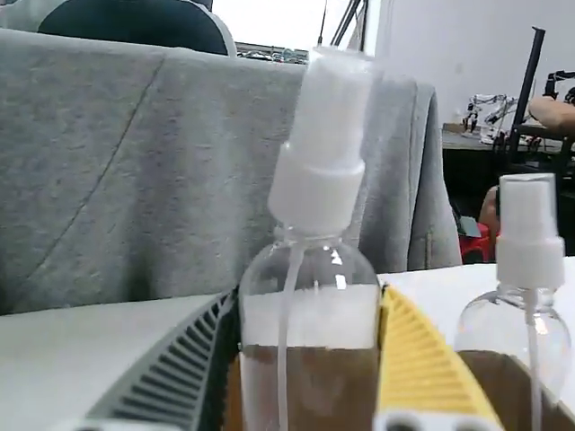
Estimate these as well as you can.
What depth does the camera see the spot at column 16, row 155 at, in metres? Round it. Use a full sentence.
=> The estimated depth of the spot at column 16, row 155 from the camera is 0.25 m.
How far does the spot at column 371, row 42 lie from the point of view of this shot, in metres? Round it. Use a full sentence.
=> Seen from the camera, the spot at column 371, row 42 lies at a depth of 2.40 m.
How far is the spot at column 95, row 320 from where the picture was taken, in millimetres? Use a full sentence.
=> Looking through the camera, the spot at column 95, row 320 is about 274 mm away.
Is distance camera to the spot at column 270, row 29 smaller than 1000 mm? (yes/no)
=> no
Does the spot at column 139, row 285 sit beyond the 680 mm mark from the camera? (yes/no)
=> no
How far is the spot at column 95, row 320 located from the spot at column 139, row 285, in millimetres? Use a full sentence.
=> The distance from the spot at column 95, row 320 to the spot at column 139, row 285 is 41 mm.
